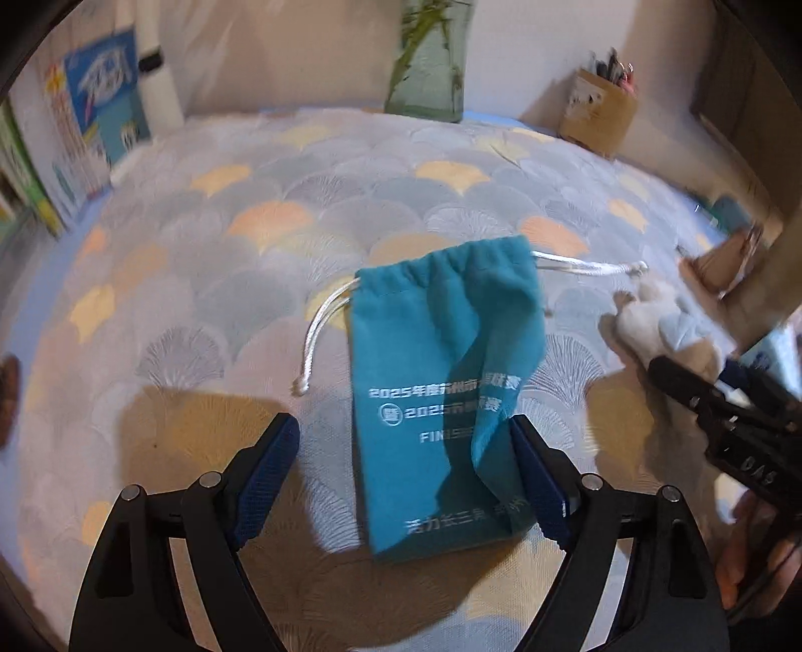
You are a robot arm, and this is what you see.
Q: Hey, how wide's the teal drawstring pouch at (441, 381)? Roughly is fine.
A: 7 centimetres
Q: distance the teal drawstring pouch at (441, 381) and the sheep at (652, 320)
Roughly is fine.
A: 13 centimetres
